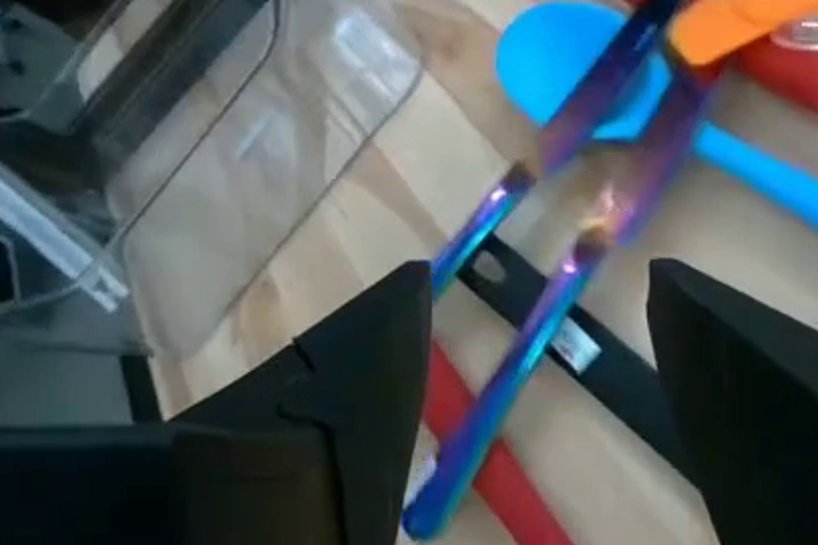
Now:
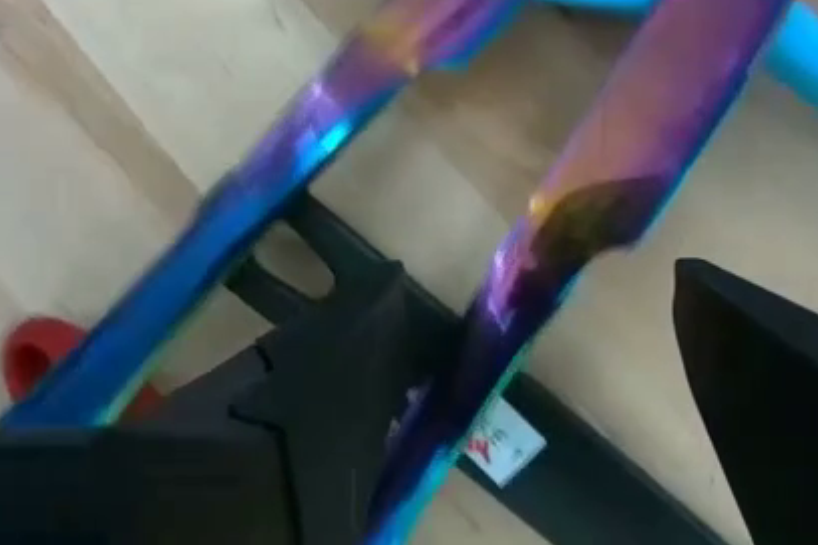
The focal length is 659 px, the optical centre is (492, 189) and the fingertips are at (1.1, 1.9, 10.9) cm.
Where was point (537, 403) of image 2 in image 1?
[591, 325]
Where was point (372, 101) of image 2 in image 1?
[521, 192]
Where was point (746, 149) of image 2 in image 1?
[704, 201]
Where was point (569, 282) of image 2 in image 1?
[596, 266]
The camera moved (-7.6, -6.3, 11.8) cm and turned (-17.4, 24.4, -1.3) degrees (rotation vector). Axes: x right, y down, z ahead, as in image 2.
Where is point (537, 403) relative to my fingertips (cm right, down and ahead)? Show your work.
In image 1: (591, 325)
Lens distortion: small
Corrected for the turn = (591, 325) rotated by (17.4, -24.4, 1.3) degrees = (302, 120)
Parallax in y = 120 - 403 = -283 px
Pixels from centre = 120 - 189 = -69 px
Depth = (focal length × move down - pixels from centre × move ahead) / parallax = (659 × (-6.3) - (-69) × 11.8) / (-283) = (-4151.7 - (-814.2)) / (-283) = -3337.5 / (-283) = 11.8 cm
Right of the camera = (x - centre x) × depth / focal length = (537 - 492) × 11.8 / 659 = 0.8 cm
Down from the camera = (y - centre y) × depth / focal length = (403 - 189) × 11.8 / 659 = 3.8 cm
Offset = (right, down, depth) - fingertips = (0.8, 3.8, 11.8) - (1.1, 1.9, 10.9) = (-0.3, 1.9, 0.9) cm
If I closed now, would that point be between the fingertips? no
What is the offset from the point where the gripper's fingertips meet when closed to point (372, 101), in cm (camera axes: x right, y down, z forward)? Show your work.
In image 1: (521, 192)
Lens distortion: small
Corrected for the turn = (521, 192) rotated by (17.4, -24.4, 1.3) degrees = (221, -28)
Parallax in x = 221 - 372 = -151 px
Pixels from centre = 221 - 492 = -271 px
Depth = (focal length × move right - pixels from centre × move ahead) / parallax = (659 × (-7.6) - (-271) × 11.8) / (-151) = (-5008.4 - (-3197.8)) / (-151) = -1810.6 / (-151) = 12.0 cm
Right of the camera = (x - centre x) × depth / focal length = (372 - 492) × 12.0 / 659 = -2.2 cm
Down from the camera = (y - centre y) × depth / focal length = (101 - 189) × 12.0 / 659 = -1.6 cm
Offset = (right, down, depth) - fingertips = (-2.2, -1.6, 12.0) - (1.1, 1.9, 10.9) = (-3.3, -3.5, 1.1) cm
If I closed now, would that point be between the fingertips? no
